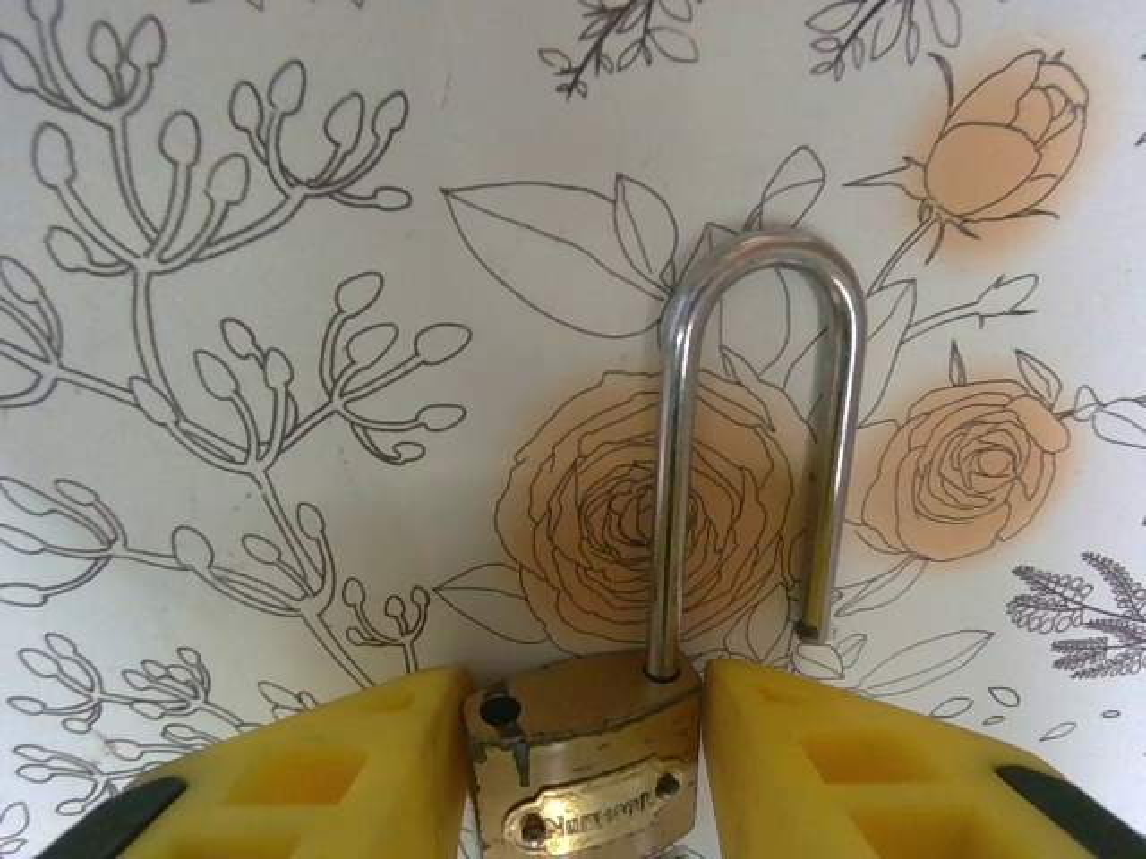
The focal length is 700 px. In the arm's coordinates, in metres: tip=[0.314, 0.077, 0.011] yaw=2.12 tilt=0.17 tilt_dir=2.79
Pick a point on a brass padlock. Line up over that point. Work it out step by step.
Brass padlock: pixel (581, 761)
Going straight down, the gripper lands at: (587, 695)
Gap right in the image ≈ -0.002 m
Gap up in the image ≈ 0.000 m
Image right, in the arm's axes = (cos(yaw), sin(yaw)) = (cos(2.12), sin(2.12)) = (-0.522, 0.853)
Image up, in the arm's axes = (-sin(yaw), cos(yaw)) = (-0.853, -0.522)
Move = gap right · image right + gap up · image up = -0.002 · (-0.522, 0.853) + 0.000 · (-0.853, -0.522) = (0.001, -0.002) m
Goal = tip + move = (0.314, 0.077) + (0.001, -0.002) = (0.315, 0.075) m
Length of the move = √(0.001² + (-0.002)²) = 0.002 m
Already lined up (within 0.02 m)? 0.002 < 0.02, so yes
